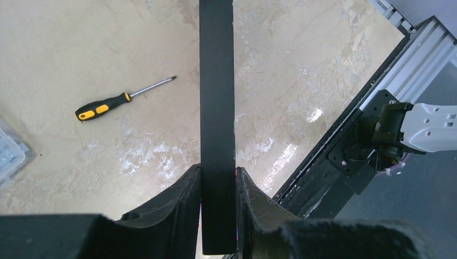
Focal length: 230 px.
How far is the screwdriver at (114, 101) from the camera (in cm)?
42.4
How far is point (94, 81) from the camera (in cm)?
45.3
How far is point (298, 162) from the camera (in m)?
0.488
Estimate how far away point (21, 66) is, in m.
0.442
